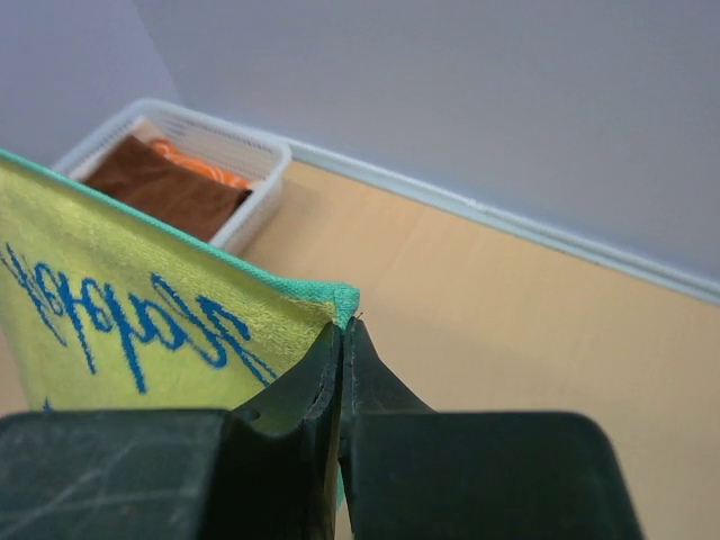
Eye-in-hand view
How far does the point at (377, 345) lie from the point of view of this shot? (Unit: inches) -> Around 22.8 inches.
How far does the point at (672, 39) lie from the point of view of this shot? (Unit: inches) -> Around 15.8 inches.
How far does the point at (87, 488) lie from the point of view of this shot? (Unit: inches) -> Around 1.2 inches.
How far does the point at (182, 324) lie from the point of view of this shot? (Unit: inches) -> Around 7.0 inches.
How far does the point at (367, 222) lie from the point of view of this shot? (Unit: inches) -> Around 27.4 inches.
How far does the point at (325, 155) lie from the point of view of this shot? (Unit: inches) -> Around 30.8 inches.
